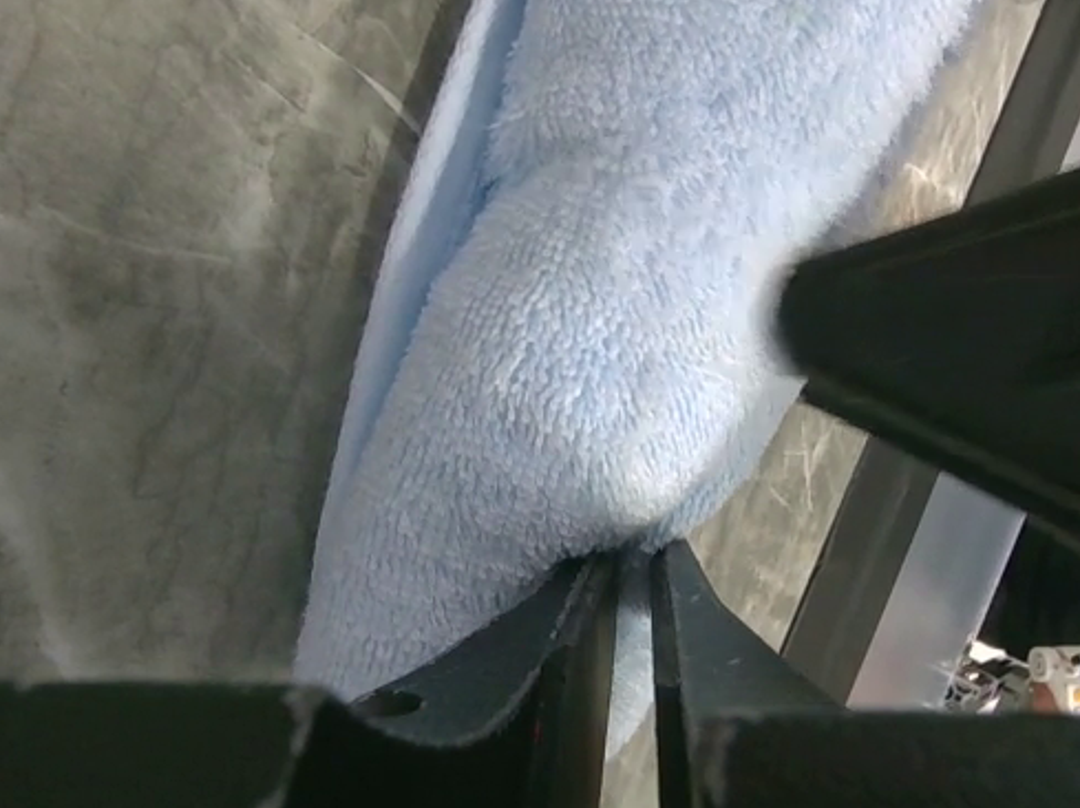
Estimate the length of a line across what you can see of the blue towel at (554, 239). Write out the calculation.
True size ≈ 5.9 cm
Opposite edges: (413, 172), (771, 344)
Apparent size = √((771 − 413)² + (344 − 172)²) = 397 px
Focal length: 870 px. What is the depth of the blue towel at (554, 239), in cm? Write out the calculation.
Depth = focal length × true size / apparent size = 870 × 5.9 / 397 = 12.9 cm
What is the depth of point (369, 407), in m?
0.135
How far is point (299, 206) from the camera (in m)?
0.119
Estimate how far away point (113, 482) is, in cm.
11.1
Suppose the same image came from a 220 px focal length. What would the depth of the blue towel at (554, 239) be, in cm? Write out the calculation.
Depth = focal length × true size / apparent size = 220 × 5.9 / 397 = 3.3 cm
